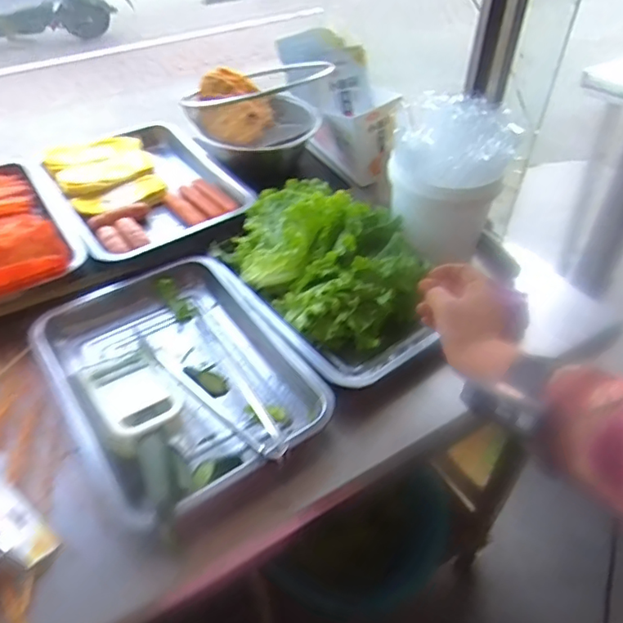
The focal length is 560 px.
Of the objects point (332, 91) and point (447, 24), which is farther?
point (332, 91)

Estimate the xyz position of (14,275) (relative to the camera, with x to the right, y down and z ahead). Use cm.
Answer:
(-38.7, -4.7, 72.5)

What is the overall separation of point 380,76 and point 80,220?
0.65 metres

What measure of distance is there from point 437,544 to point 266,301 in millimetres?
795

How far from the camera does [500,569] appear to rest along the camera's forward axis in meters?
1.32

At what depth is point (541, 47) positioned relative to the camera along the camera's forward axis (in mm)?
751

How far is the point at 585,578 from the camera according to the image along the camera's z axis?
1.28 m

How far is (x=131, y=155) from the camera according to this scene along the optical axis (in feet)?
3.12

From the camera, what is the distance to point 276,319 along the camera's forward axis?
0.73 m

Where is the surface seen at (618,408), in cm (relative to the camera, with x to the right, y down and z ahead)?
(22.4, 7.1, 40.7)

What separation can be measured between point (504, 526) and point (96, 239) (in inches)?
44.14

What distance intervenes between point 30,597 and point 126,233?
485mm

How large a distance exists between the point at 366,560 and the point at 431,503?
0.21 metres

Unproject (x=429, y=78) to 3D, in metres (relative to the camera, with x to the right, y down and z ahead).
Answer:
(0.220, -0.435, 1.036)

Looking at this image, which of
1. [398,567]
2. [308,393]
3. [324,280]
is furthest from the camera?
[398,567]

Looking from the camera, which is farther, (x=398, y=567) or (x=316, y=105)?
(x=398, y=567)

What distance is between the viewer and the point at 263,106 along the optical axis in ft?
3.15

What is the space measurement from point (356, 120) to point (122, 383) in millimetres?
603

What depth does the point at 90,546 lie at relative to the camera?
555 mm

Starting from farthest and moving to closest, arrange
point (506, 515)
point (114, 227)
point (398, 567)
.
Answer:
point (506, 515) > point (398, 567) > point (114, 227)

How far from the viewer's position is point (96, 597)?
0.54 meters

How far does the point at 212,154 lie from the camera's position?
0.96 metres

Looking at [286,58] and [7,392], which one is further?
[286,58]
